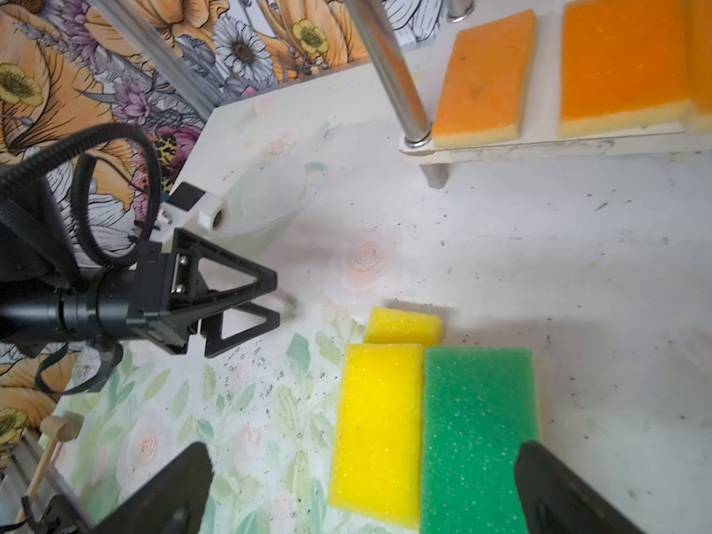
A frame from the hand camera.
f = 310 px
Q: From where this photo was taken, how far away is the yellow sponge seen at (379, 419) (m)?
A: Around 0.235 m.
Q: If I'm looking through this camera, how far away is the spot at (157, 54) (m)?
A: Roughly 0.684 m.
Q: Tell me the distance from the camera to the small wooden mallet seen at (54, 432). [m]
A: About 0.476 m from the camera.
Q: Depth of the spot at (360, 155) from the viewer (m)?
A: Maybe 0.433 m.
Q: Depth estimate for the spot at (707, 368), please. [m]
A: Approximately 0.193 m.
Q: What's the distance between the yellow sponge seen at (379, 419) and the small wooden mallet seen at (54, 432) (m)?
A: About 0.544 m, straight-line.
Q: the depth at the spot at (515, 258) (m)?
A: The camera is 0.278 m from the spot at (515, 258).
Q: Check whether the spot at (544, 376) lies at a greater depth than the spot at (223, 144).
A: No.
